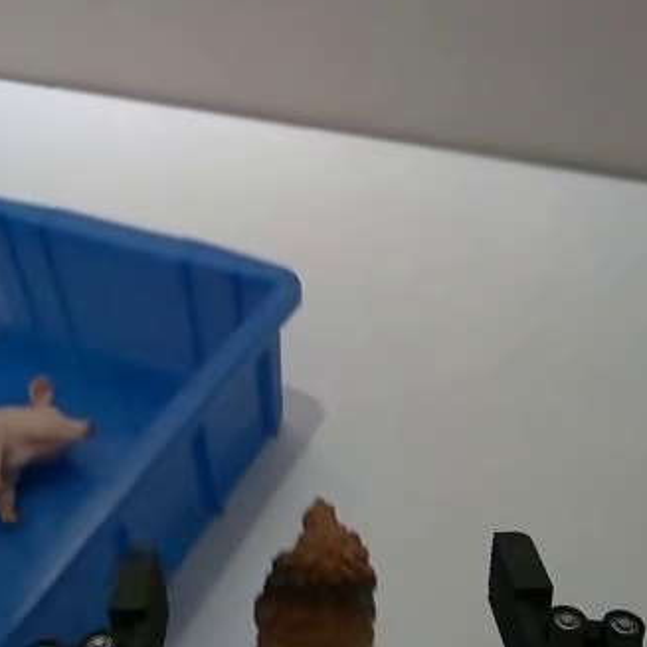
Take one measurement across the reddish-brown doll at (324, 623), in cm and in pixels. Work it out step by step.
Real size ~ 3.3 cm
Endpoints: (253, 614), (375, 631)
Size in pixels = sqrt((375 - 253)**2 + (631 - 614)**2) = 123 px
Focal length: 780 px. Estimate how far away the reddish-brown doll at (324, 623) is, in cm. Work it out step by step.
Distance = focal length * real size / size in pixels = 780 * 3.3 / 123 = 20.9 cm
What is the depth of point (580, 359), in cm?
37.2
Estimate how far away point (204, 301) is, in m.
0.327
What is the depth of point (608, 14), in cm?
45.7
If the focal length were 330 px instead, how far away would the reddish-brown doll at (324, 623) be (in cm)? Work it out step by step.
Distance = focal length * real size / size in pixels = 330 * 3.3 / 123 = 8.9 cm
